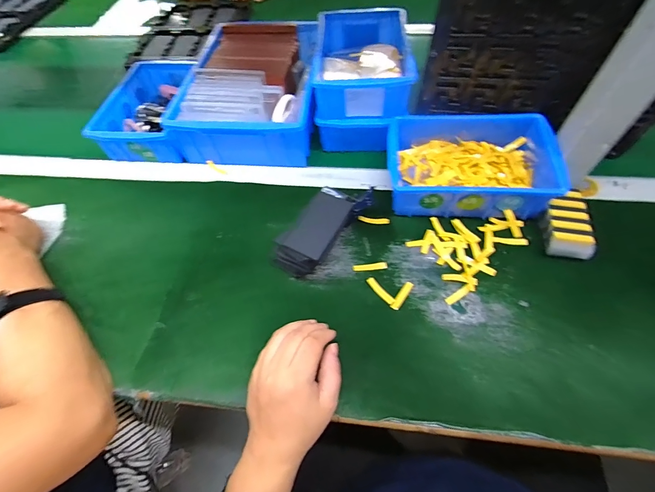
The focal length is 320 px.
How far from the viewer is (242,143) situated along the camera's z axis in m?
0.472

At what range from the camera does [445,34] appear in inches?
13.42

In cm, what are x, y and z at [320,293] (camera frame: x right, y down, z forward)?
(-0.9, 5.5, 38.3)

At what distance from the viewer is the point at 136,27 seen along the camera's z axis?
78.1 cm

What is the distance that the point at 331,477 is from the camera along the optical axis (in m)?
0.416

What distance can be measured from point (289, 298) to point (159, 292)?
0.523 ft

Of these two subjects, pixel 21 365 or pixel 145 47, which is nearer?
pixel 21 365

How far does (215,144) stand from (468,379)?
447 mm

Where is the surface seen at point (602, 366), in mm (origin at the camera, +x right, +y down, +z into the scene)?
(276, 120, 325)

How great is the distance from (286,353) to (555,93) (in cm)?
42.9

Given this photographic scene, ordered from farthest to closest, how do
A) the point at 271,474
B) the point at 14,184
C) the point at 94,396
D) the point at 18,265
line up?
the point at 14,184 > the point at 18,265 > the point at 94,396 > the point at 271,474

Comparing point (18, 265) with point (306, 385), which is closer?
point (306, 385)

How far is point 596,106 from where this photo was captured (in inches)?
13.29

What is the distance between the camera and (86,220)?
18.69 inches

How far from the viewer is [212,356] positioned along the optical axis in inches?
13.57

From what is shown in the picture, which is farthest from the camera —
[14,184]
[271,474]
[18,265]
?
[14,184]

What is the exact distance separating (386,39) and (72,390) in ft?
2.013

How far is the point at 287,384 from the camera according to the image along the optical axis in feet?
0.897

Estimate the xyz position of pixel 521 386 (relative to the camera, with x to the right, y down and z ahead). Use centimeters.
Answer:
(18.9, 13.7, 31.6)

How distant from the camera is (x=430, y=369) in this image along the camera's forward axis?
32.5 cm

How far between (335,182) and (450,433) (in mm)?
333

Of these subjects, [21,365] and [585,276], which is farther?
[585,276]

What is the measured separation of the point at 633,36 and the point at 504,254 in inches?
9.04
